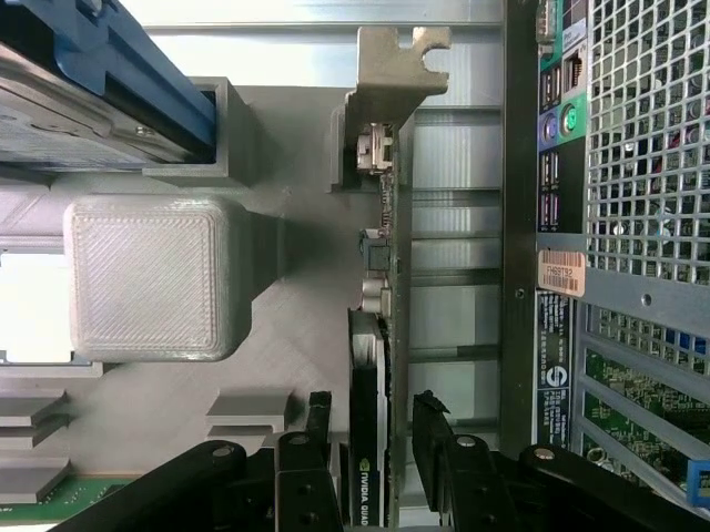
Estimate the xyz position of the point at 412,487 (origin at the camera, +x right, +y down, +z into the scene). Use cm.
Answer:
(3.1, 11.7, 23.4)

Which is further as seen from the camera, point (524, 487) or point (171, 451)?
point (171, 451)

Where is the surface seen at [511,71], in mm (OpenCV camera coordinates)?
(71, -90, 196)

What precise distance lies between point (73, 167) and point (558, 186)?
0.208m

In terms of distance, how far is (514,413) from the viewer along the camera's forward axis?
21.2 cm

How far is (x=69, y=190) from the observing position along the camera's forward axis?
0.204 m

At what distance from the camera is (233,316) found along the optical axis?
0.076m

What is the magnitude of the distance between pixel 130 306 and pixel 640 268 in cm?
14.4

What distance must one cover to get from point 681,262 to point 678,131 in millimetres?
36

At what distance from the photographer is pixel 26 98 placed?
0.091 m

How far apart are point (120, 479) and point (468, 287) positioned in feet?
0.653

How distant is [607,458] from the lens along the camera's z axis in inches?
8.36

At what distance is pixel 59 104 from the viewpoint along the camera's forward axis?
95mm

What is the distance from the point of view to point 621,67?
0.463 ft

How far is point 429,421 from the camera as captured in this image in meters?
0.124

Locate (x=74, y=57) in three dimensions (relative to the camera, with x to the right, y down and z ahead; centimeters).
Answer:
(-5.2, -4.0, 8.1)

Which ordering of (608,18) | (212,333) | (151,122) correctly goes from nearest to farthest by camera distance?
(212,333)
(151,122)
(608,18)

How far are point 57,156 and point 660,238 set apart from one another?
0.205m

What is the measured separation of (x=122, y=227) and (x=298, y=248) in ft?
0.470

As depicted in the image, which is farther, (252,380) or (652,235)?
(252,380)

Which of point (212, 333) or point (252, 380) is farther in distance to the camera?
point (252, 380)

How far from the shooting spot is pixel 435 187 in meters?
0.218

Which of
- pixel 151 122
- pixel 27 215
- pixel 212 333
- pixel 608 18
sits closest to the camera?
pixel 212 333
